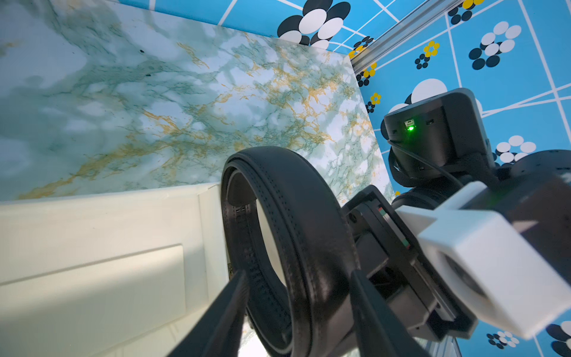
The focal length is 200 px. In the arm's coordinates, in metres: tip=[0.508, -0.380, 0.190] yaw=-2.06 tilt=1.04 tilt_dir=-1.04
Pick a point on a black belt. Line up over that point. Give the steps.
Black belt: at (318, 265)
Going straight down, the gripper lands at: (295, 280)
Offset right in the image ≈ 0.003 m
Offset up in the image ≈ 0.006 m
Image right, in the arm's axes = (cos(yaw), sin(yaw)) = (cos(-2.06), sin(-2.06)) = (-0.470, -0.883)
Image up, in the arm's axes = (-sin(yaw), cos(yaw)) = (0.883, -0.470)
Move = offset right * image right + offset up * image up = 0.003 * (-0.470, -0.883) + 0.006 * (0.883, -0.470) = (0.004, -0.005) m
Goal = tip + move = (0.508, -0.380) + (0.004, -0.005) = (0.512, -0.385) m
Length of the move = sqrt(0.004^2 + (-0.005)^2) = 0.006 m
Lined up before moving (within 0.02 m)? 0.006 < 0.02, so yes
